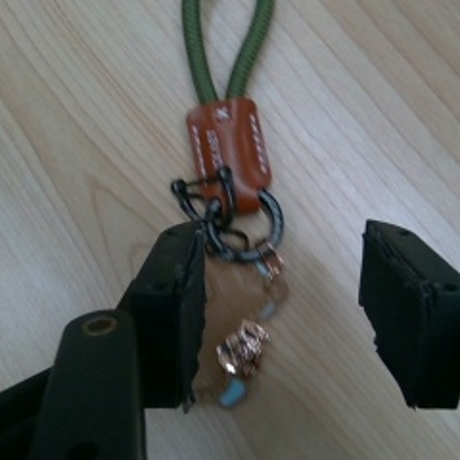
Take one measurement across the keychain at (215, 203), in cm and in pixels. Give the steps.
True size ≈ 3.4 cm
Endpoints: (181, 205), (275, 200)
Size in pixels = sqrt((275 - 181)^2 + (205 - 200)^2) = 94 px
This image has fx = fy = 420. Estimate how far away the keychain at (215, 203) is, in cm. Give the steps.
Depth = focal length * true size / size in pixels = 420 * 3.4 / 94 = 15.2 cm
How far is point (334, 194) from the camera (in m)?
0.151
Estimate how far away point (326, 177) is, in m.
0.151
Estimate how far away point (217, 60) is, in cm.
15.8
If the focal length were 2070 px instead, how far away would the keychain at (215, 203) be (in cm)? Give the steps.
Depth = focal length * true size / size in pixels = 2070 * 3.4 / 94 = 74.9 cm
